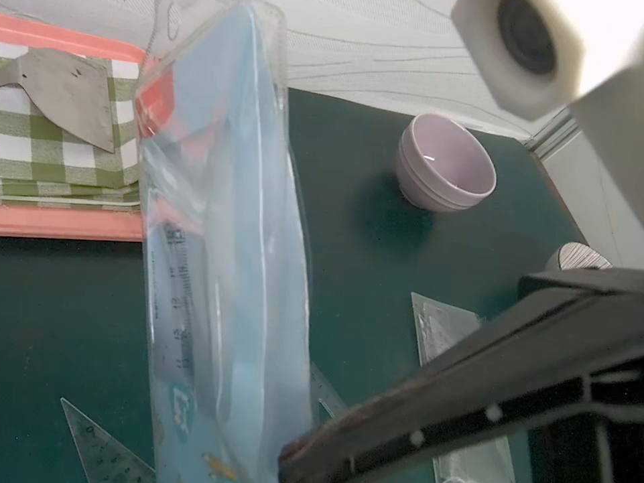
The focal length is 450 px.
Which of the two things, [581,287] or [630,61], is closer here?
[630,61]

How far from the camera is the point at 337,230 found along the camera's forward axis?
0.476m

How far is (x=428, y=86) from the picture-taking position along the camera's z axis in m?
0.658

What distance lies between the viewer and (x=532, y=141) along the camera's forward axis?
2.672 feet

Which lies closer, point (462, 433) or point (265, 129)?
point (462, 433)

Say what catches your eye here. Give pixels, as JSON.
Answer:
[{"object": "pouch", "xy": [226, 222]}, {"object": "straight ruler", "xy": [182, 305]}]

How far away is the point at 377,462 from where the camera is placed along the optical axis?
0.289ft

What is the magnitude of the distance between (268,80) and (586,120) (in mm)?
64

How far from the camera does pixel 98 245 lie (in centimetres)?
33.0

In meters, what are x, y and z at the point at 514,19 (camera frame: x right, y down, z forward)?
(0.031, -0.034, 0.083)

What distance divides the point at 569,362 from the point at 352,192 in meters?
0.448

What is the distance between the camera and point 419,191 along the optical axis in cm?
51.6

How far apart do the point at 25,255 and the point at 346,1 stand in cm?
41.2

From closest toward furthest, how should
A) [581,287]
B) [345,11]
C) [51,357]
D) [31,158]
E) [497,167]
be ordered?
[581,287] < [51,357] < [31,158] < [345,11] < [497,167]

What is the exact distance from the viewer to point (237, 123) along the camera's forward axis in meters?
0.108

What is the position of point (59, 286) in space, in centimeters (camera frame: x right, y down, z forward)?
(-19.0, 3.0, 29.7)

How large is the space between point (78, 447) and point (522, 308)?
265 mm

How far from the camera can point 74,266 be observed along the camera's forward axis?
311mm
